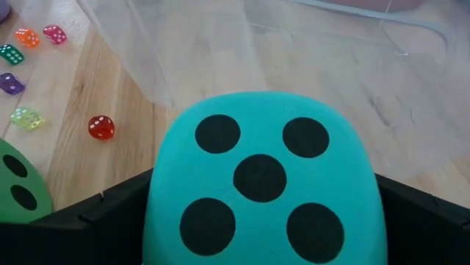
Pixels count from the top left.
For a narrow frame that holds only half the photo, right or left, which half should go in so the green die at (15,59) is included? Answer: left
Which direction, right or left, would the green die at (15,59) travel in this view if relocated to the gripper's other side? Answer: right
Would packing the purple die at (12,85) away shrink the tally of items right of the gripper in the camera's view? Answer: no
